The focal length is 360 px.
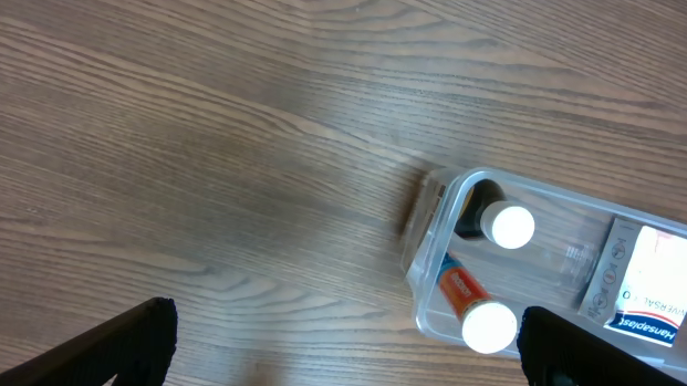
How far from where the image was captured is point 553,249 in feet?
1.216

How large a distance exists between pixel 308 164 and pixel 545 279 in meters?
0.277

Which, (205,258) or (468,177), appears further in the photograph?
(205,258)

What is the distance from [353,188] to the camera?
342 mm

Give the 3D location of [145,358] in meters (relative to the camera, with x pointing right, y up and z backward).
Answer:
(-0.046, -0.038, -0.083)

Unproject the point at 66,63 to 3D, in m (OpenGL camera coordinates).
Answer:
(-0.233, 0.109, -0.302)

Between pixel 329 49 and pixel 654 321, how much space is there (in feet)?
1.326

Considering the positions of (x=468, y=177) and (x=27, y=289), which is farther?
(x=27, y=289)

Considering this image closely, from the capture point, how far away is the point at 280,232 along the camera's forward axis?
13.52 inches

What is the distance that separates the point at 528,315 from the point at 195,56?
31.7cm

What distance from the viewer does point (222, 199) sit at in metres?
0.333

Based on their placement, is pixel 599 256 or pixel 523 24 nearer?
pixel 523 24

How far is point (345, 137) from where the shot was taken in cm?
33.2

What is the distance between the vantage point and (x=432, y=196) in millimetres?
308

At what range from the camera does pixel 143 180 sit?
0.324 meters

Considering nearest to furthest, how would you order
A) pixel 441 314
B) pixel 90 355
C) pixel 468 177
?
pixel 90 355 < pixel 468 177 < pixel 441 314

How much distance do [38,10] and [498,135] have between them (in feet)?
1.355

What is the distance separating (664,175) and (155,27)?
51.2 cm

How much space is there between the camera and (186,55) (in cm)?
30.8

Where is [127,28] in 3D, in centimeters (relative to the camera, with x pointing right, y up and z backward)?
(-18.1, 13.9, -30.1)

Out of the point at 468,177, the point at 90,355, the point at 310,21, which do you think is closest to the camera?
the point at 90,355

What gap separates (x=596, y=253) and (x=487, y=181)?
0.192 metres

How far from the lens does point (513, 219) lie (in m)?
0.237
